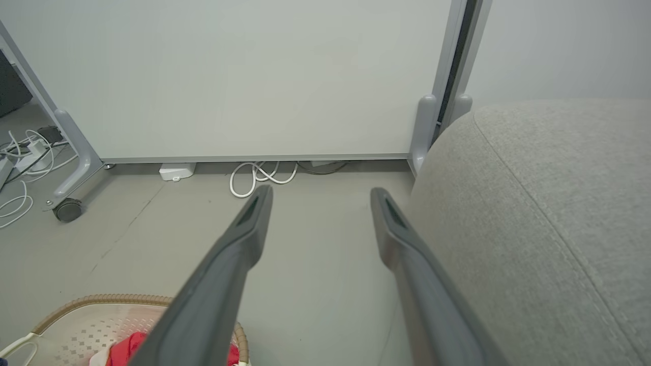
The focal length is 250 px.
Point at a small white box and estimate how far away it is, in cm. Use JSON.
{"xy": [177, 171], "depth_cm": 76.3}
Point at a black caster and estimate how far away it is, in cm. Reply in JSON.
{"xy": [67, 209], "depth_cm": 64.0}
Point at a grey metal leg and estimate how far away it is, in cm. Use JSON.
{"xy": [76, 150], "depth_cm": 69.9}
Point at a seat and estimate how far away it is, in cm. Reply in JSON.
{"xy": [534, 229], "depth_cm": 17.3}
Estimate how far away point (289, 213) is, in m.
0.647
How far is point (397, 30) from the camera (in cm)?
48.9
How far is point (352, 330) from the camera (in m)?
0.434
